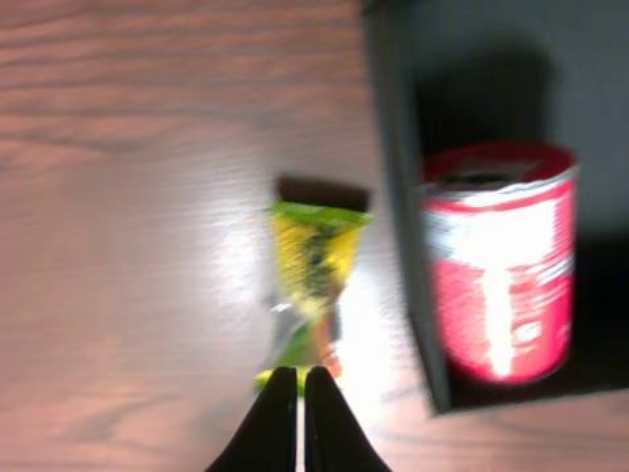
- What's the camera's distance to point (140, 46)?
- 0.209 metres.
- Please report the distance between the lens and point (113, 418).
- 0.325 metres.
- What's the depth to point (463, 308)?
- 0.191 metres.
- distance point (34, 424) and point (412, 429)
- 0.298 metres.
